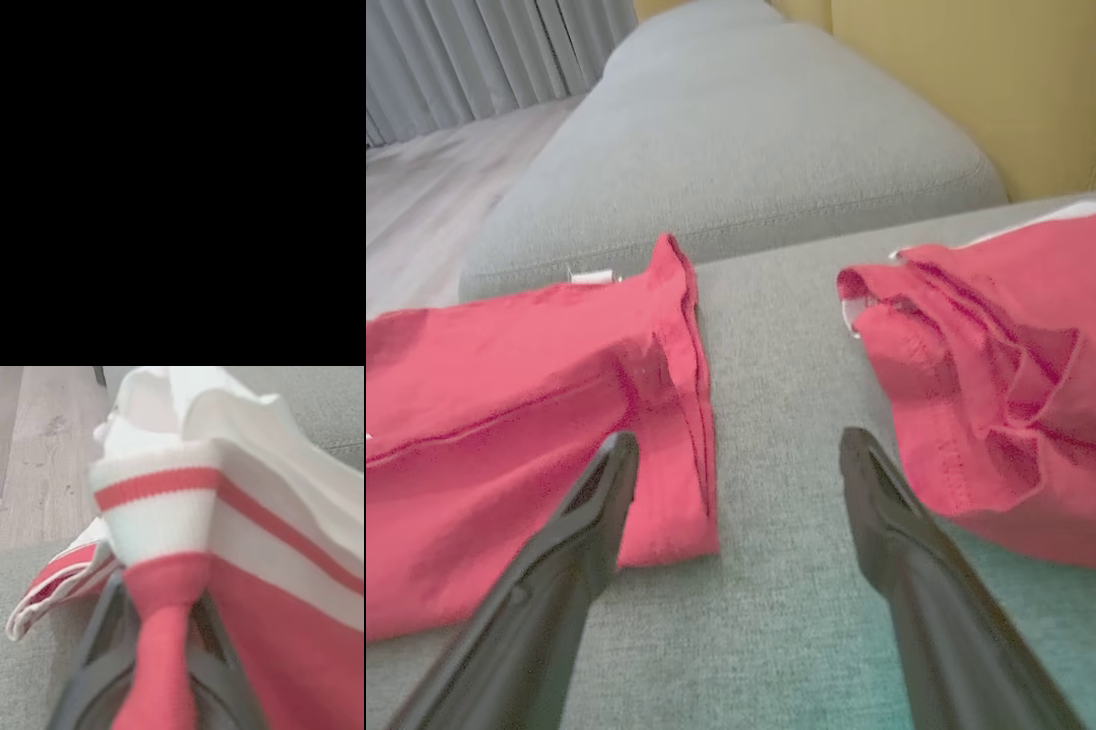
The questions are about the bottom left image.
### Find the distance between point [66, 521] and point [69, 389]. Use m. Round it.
0.79 m

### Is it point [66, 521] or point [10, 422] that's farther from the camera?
point [10, 422]

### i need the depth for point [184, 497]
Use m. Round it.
0.09 m

